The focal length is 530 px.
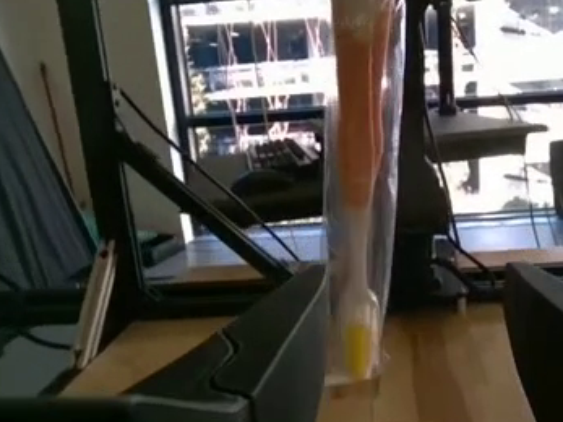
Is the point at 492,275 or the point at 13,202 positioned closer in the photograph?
the point at 492,275

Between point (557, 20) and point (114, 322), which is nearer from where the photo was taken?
point (114, 322)

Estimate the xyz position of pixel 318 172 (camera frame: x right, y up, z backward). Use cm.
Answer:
(8.2, 8.1, -110.2)

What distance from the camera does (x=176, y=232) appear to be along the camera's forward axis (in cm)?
368.7

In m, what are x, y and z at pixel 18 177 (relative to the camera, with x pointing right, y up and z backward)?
(-1.318, 0.177, -2.941)

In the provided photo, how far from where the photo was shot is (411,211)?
23.11 inches

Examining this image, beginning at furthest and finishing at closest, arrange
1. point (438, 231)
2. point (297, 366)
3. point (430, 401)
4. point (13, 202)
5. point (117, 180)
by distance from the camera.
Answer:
point (13, 202), point (117, 180), point (438, 231), point (430, 401), point (297, 366)

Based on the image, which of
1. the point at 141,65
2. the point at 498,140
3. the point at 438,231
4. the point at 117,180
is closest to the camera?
the point at 438,231

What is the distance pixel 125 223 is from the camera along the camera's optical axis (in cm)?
67.2

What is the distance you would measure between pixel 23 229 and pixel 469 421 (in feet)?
9.420

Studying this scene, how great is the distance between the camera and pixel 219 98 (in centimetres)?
358.2

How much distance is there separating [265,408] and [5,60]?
11.215 feet

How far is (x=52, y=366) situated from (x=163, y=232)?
3.129m

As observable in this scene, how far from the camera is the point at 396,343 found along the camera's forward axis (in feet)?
1.813

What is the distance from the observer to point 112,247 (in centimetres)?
67.8

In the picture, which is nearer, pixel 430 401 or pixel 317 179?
pixel 430 401

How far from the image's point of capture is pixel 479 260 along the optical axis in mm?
697

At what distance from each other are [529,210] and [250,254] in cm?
299.7

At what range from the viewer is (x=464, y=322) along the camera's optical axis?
572mm

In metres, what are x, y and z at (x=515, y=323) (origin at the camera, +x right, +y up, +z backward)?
(0.044, -0.022, -0.095)

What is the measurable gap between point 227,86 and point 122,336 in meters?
3.050

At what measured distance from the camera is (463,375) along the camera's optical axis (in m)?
0.479

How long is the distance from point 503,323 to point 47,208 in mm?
3002
